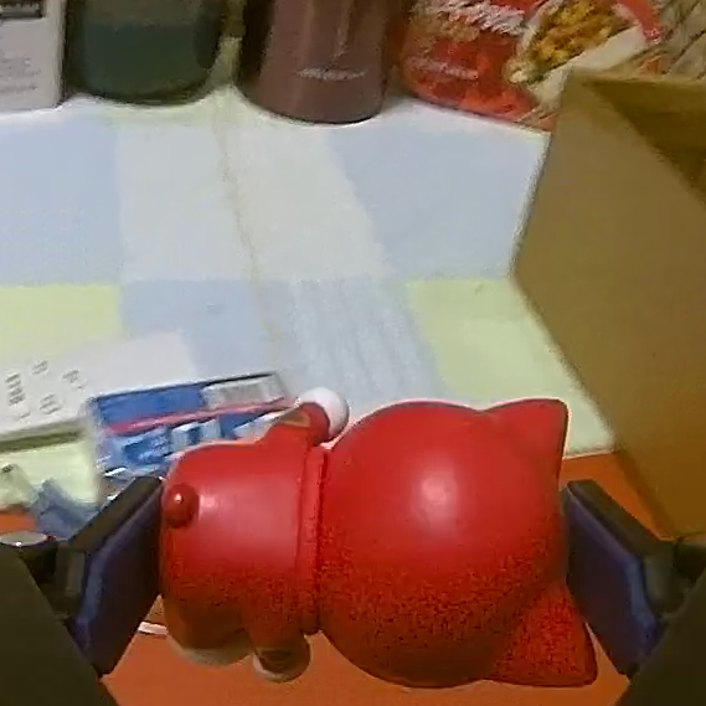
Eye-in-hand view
- To be at the white remote, must the red toy go farther from the camera or closer to it?
- Farther
- To put the red toy where the white remote is, should it go right or left in the photo?
- Left
